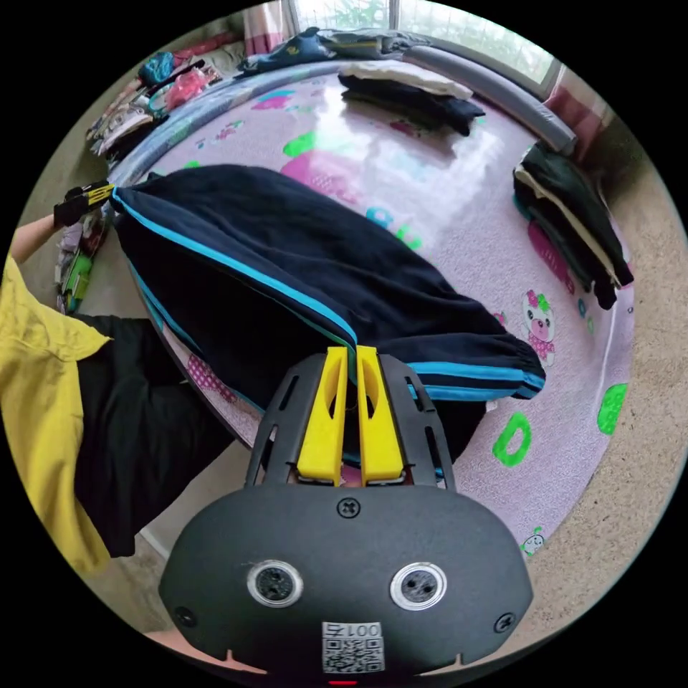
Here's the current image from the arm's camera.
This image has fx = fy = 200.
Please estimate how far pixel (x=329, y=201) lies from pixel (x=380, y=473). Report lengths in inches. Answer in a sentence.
The distance of pixel (x=329, y=201) from pixel (x=380, y=473) is about 12.6 inches.
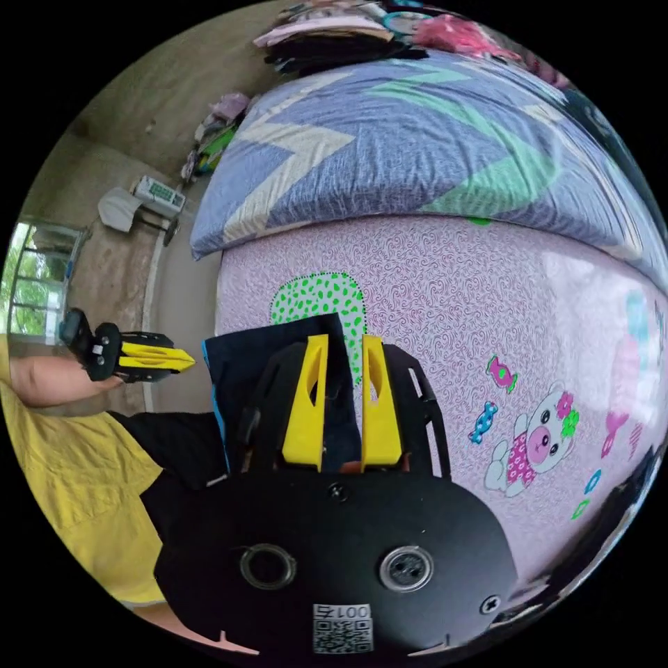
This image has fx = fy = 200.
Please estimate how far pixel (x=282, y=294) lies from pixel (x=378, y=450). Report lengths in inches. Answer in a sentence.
The distance of pixel (x=282, y=294) from pixel (x=378, y=450) is about 12.6 inches.
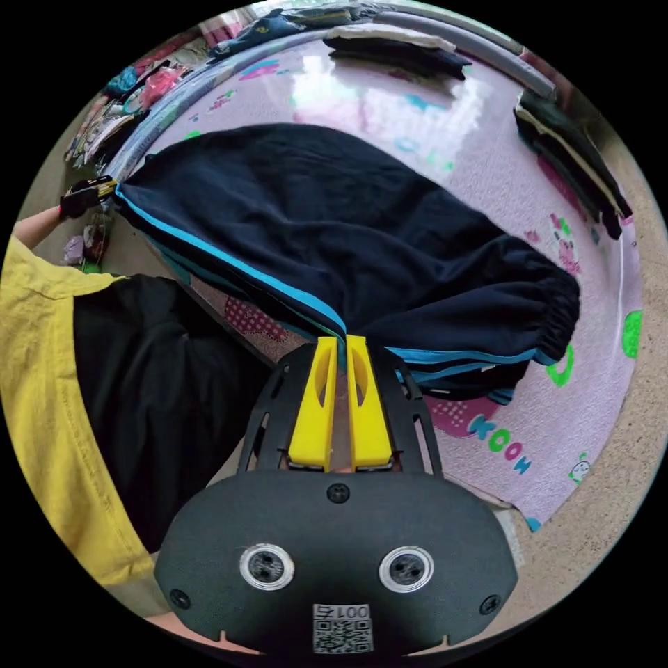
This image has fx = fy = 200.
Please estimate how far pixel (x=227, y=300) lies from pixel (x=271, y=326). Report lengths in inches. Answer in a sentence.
The distance of pixel (x=227, y=300) from pixel (x=271, y=326) is about 2.4 inches.
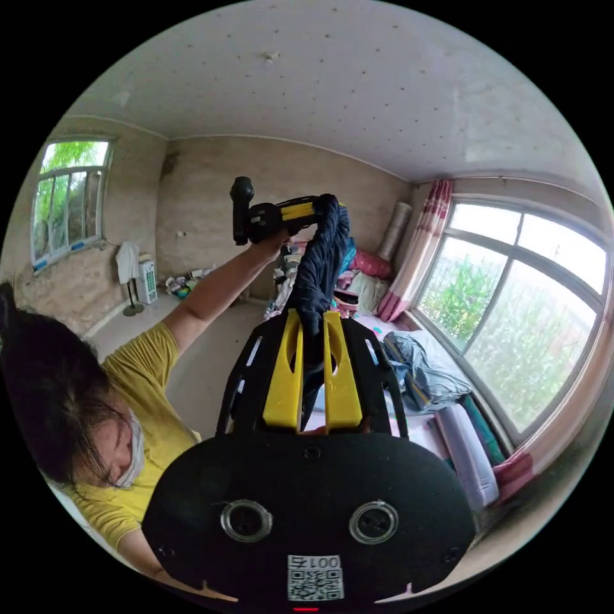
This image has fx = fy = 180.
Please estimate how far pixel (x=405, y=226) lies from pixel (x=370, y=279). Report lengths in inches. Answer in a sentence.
The distance of pixel (x=405, y=226) from pixel (x=370, y=279) is about 45.8 inches.
